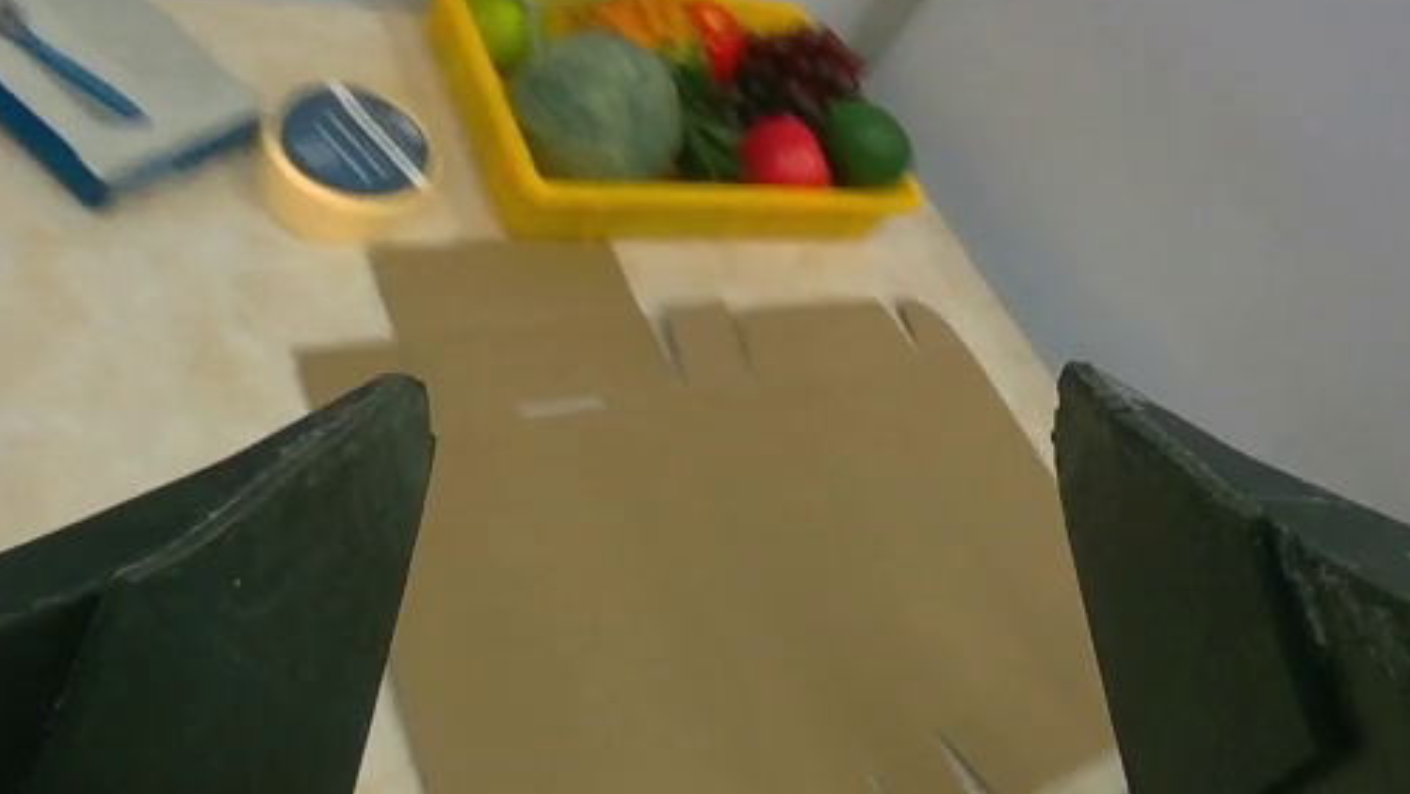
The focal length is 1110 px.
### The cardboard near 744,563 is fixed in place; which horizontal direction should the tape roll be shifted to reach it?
right

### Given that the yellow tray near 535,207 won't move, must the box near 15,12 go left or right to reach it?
right

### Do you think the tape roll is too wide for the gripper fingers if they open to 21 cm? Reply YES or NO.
NO

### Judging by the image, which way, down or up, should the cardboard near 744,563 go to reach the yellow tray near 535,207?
up

